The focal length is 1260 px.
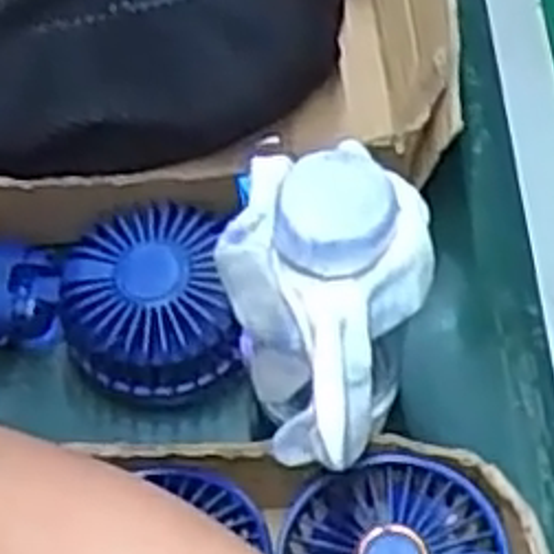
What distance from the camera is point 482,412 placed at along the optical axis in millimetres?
569

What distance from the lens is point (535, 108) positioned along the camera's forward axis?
2.156ft

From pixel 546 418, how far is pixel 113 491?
22.5 centimetres

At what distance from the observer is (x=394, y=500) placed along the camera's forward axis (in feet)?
1.625

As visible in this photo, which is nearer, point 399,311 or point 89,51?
point 399,311

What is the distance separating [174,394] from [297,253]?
0.132 meters

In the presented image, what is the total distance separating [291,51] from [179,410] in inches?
7.46

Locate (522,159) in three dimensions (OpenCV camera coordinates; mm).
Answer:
(121, -58, 621)

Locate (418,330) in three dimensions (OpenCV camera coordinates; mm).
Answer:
(69, 26, 610)

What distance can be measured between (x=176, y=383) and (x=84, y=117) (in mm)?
132

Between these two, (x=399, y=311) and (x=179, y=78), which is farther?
(x=179, y=78)

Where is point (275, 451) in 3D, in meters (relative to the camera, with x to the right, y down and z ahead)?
(0.000, 0.067, 0.481)

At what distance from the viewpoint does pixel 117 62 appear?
1.942ft

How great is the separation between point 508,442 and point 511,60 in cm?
23.2

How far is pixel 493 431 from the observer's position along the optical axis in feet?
1.842

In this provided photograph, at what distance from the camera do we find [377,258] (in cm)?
43.9

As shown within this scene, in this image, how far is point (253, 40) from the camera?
615 mm

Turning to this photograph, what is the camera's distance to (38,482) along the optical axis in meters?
0.400

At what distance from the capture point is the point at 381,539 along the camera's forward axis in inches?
18.40
